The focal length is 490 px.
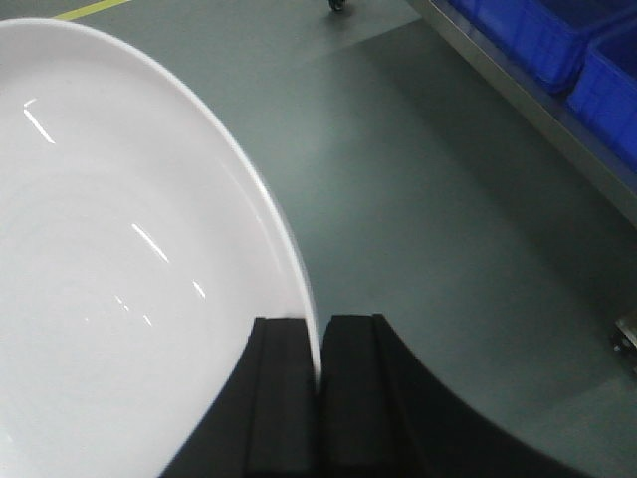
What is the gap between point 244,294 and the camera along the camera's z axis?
0.510ft

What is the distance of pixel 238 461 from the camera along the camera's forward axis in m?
0.07

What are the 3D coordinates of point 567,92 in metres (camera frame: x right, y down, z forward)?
(0.519, -0.271, 1.029)

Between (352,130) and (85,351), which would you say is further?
(352,130)

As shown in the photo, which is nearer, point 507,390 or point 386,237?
point 507,390

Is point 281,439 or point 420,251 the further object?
point 420,251

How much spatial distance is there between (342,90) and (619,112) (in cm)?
90.7

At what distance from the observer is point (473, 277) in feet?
4.02

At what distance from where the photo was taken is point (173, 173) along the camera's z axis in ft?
0.52

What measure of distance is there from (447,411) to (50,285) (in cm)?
15.3

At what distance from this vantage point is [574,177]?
1365mm

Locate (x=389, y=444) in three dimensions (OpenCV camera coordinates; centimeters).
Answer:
(1.1, 3.4, 7.7)

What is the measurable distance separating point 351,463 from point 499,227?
131.2cm

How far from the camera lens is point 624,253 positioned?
4.047ft

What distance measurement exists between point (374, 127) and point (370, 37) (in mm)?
443

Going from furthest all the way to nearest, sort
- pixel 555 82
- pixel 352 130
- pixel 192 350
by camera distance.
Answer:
pixel 352 130
pixel 555 82
pixel 192 350

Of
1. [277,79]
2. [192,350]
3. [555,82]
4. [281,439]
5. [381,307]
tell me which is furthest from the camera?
[277,79]

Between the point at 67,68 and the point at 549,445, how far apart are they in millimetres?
1135

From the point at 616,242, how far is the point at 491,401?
0.54 metres

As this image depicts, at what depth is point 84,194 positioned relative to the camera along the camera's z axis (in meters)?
0.17

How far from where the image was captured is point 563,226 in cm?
128.5

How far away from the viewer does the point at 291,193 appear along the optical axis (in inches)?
56.28

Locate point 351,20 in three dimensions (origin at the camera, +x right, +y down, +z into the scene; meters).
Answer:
(0.129, -0.753, 1.843)
